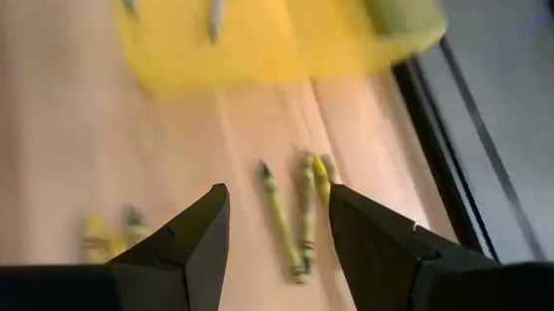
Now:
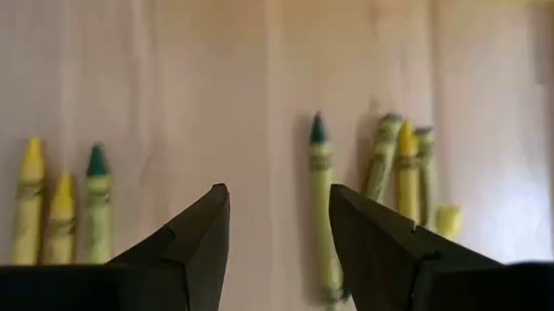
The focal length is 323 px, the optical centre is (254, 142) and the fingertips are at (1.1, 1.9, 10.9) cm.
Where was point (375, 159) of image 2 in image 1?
[303, 180]
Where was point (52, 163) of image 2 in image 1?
[107, 227]
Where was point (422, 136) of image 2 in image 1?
[326, 160]
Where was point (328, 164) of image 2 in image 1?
[275, 188]
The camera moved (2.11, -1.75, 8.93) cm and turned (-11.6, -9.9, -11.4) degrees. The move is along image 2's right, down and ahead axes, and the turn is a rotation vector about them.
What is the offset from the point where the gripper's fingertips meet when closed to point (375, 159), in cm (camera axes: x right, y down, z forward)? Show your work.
In image 1: (303, 180)
Lens distortion: small
Without the rotation = (303, 180) rotated by (11.6, 9.9, 11.4) degrees = (359, 130)
Shift in y = 130 - 159 = -29 px
Pixels from centre = 130 - 142 = -12 px
Depth = (focal length · move down - pixels from centre · move ahead) / shift = (323 · (-1.75) - (-12) · 8.93) / (-29) = (-565.25 - (-107.16)) / (-29) = -458.09 / (-29) = 15.8 cm
Right of the camera = (x - centre x) · depth / focal length = (375 - 254) · 15.8 / 323 = 5.9 cm
Down from the camera = (y - centre y) · depth / focal length = (159 - 142) · 15.8 / 323 = 0.8 cm
From the fingertips = (right, down, depth) - fingertips = (5.9, 0.8, 15.8) - (1.1, 1.9, 10.9) = (4.8, -1.1, 4.9) cm
Between the fingers? no
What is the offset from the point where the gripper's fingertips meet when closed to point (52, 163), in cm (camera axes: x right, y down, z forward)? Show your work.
In image 1: (107, 227)
Lens distortion: small
Without the rotation = (107, 227) rotated by (11.6, 9.9, 11.4) degrees = (166, 134)
Shift in x = 166 - 52 = 114 px
Pixels from centre = 166 - 254 = -88 px
Depth = (focal length · move right - pixels from centre · move ahead) / shift = (323 · 2.11 - (-88) · 8.93) / 114 = (681.53 - (-785.84)) / 114 = 1467.37 / 114 = 12.9 cm
Right of the camera = (x - centre x) · depth / focal length = (52 - 254) · 12.9 / 323 = -8.1 cm
Down from the camera = (y - centre y) · depth / focal length = (163 - 142) · 12.9 / 323 = 0.8 cm
From the fingertips = (right, down, depth) - fingertips = (-8.1, 0.8, 12.9) - (1.1, 1.9, 10.9) = (-9.2, -1.1, 2.0) cm
Between the fingers? no
